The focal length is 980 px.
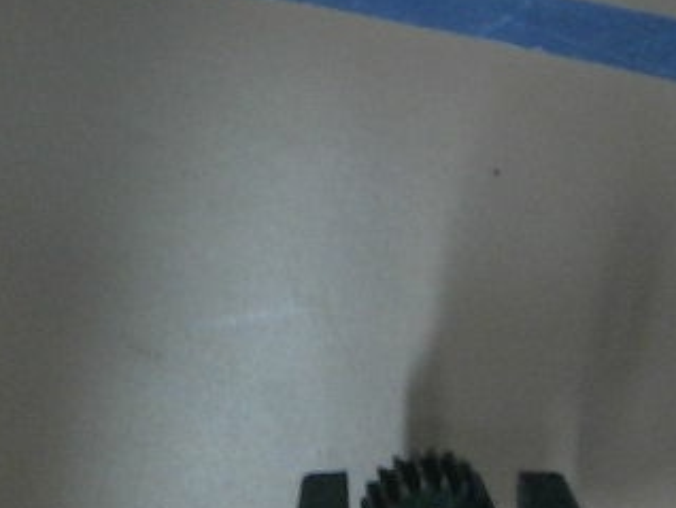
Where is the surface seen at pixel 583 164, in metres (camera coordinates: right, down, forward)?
(0.042, -0.015, 0.165)

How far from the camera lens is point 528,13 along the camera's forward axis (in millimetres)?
162

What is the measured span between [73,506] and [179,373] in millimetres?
35

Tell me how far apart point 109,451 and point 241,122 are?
0.067m

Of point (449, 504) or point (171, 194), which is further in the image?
point (171, 194)

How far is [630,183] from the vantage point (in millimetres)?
163

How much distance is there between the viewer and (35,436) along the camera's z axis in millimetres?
192

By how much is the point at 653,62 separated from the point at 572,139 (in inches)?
0.72

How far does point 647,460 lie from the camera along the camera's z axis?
0.559 ft

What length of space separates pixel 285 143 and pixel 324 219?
0.015 meters

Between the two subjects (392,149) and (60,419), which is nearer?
(392,149)

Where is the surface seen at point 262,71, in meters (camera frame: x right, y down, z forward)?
(-0.013, -0.032, 0.173)

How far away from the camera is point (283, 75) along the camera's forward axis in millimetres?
172

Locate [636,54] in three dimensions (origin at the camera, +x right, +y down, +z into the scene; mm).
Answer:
(50, -33, 160)

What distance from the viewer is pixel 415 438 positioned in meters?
0.178

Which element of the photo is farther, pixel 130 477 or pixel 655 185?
pixel 130 477

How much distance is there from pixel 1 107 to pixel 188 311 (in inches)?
2.04

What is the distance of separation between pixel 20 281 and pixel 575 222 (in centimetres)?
10.3

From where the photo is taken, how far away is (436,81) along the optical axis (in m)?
0.167

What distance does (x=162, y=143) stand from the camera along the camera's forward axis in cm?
17.8

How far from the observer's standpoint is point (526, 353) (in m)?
0.172
